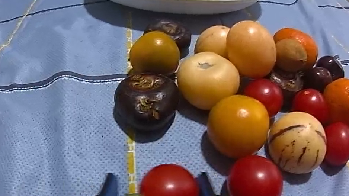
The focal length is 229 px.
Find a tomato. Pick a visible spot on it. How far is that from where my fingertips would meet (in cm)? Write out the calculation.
Where the fingertips would meet: at (155, 183), depth ≈ 13.1 cm
Tomato: at (170, 192), depth ≈ 10.2 cm
Forward = object depth − fingertip depth = 10.2 − 13.1 = -2.9 cm
Right of the fingertips ≈ 0.7 cm
Down from the fingertips ≈ -0.3 cm
Total distance = √(forward² + right² + down²) = √((-2.9)² + 0.7² + (-0.3)²) = 3.0 cm
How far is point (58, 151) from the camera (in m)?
0.139
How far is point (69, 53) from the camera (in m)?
0.204
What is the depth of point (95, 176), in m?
0.130
